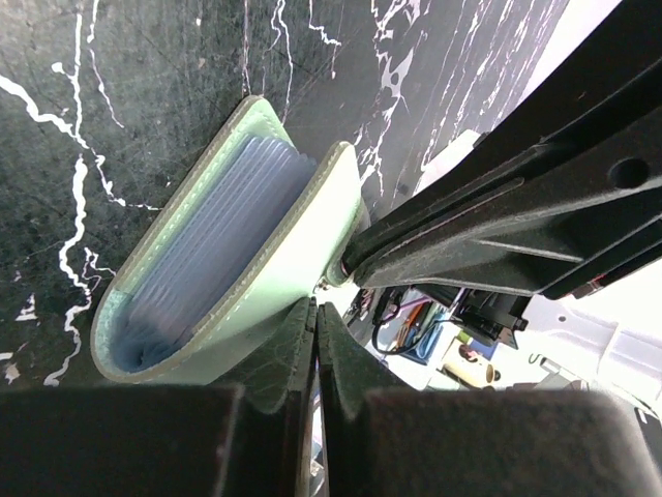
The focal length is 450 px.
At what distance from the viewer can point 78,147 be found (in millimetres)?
77

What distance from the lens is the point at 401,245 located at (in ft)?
0.449

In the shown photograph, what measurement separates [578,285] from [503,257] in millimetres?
30

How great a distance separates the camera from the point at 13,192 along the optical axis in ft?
0.231

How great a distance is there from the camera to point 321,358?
0.306 feet

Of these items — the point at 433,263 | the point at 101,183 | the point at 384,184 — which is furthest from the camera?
the point at 384,184

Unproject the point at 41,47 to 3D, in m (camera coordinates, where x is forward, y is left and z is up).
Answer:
(0.063, 0.042, 0.029)

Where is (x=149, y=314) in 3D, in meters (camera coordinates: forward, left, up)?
(0.103, 0.042, -0.015)

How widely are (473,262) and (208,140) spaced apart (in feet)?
0.329

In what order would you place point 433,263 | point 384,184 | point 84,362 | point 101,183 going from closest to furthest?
point 101,183
point 84,362
point 433,263
point 384,184

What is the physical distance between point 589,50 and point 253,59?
0.317 feet

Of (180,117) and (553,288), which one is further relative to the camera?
(553,288)

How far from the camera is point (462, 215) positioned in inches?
5.28

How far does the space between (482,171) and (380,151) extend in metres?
0.093

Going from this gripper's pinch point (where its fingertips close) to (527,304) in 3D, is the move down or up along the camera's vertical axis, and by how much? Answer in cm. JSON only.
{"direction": "down", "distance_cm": 4.3}

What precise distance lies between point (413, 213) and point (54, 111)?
0.319 feet

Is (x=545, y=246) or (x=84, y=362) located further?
(x=545, y=246)

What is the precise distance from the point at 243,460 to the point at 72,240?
6.8 cm

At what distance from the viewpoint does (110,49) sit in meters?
0.073

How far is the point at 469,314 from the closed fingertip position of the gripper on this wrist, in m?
0.419

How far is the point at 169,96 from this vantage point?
0.088 meters

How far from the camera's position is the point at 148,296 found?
10.4 centimetres

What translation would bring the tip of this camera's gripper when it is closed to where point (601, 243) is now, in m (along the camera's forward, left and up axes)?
(0.004, -0.098, 0.021)

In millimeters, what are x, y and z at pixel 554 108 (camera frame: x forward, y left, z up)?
(132, -66, 41)

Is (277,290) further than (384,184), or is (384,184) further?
(384,184)

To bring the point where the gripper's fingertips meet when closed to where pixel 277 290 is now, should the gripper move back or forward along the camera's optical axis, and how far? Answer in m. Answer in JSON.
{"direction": "back", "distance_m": 0.039}

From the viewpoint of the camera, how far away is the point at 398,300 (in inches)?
21.04
